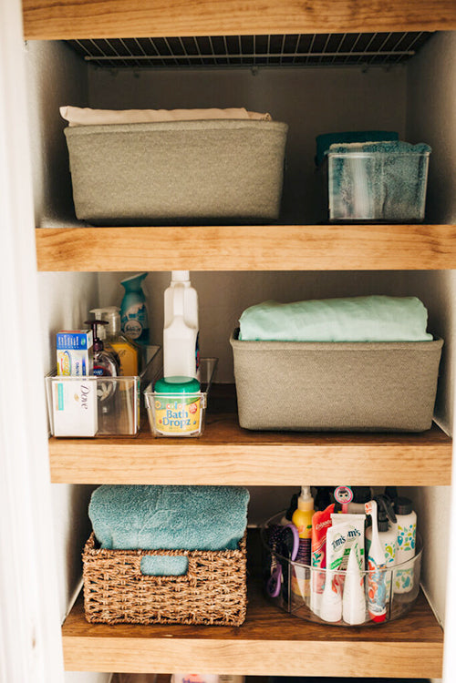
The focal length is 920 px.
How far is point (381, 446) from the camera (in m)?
1.42
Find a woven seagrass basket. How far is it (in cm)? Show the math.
Position in the image: (164, 593)
Opposite edges: (84, 586), (246, 589)
Apparent size = sqrt((246 - 84)**2 + (589 - 586)**2) = 162 px
Real size ~ 26.5 cm
Distance from the camera = focal length * real size / apparent size = 920 * 26.5 / 162 = 150.5 cm
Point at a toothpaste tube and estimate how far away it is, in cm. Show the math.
Position in the image: (376, 571)
Opposite edges: (373, 500), (378, 621)
Apparent size = sqrt((378 - 373)**2 + (621 - 500)**2) = 121 px
Real size ~ 19.6 cm
Distance from the camera = focal length * real size / apparent size = 920 * 19.6 / 121 = 149.0 cm
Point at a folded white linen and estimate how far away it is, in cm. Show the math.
Position in the image: (151, 115)
Opposite edges: (60, 115), (268, 115)
Apparent size = 268 - 60 = 208 px
Real size ~ 31.6 cm
Distance from the camera = focal length * real size / apparent size = 920 * 31.6 / 208 = 139.8 cm
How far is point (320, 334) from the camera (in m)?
1.43
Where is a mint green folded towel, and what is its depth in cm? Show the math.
Position in the image: (337, 320)
Opposite edges: (241, 321), (427, 318)
Apparent size = sqrt((427 - 241)**2 + (321 - 318)**2) = 186 px
Real size ~ 28.9 cm
Distance from the camera = focal length * real size / apparent size = 920 * 28.9 / 186 = 142.9 cm
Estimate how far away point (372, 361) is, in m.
1.42
